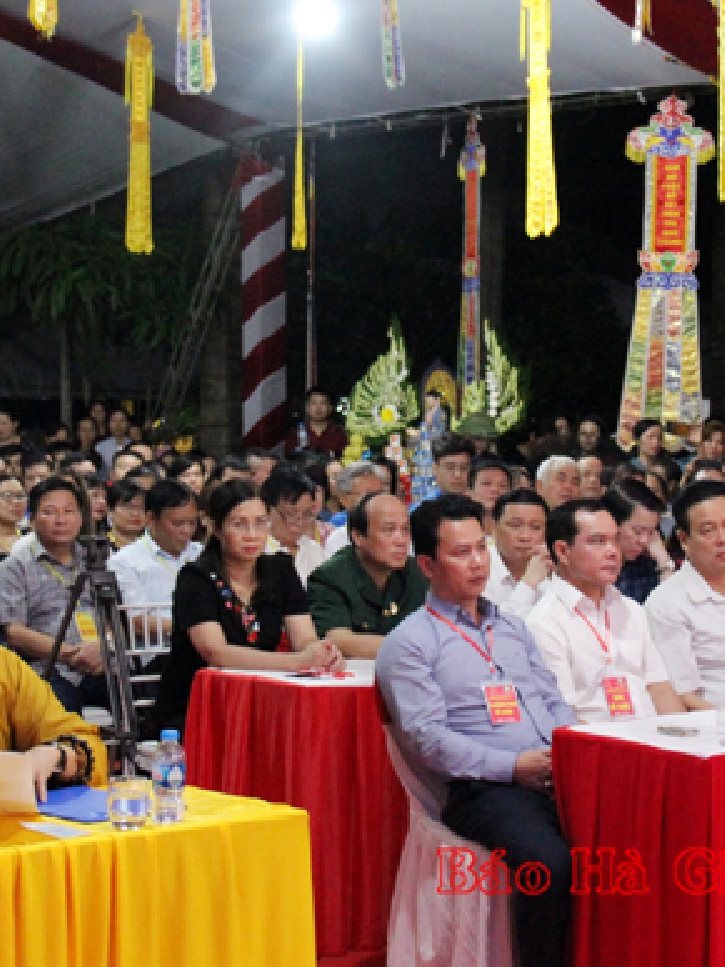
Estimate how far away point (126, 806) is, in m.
2.459
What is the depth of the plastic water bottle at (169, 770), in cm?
252.0
